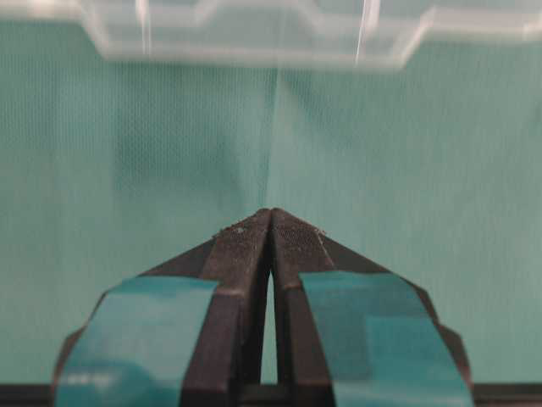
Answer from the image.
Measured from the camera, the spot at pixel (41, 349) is 20.2 cm away.
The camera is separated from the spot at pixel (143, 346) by 6.9 cm.
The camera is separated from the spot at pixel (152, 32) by 16.1 cm.
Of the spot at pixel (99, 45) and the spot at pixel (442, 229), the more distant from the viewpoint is the spot at pixel (442, 229).
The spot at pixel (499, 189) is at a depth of 19.1 cm.
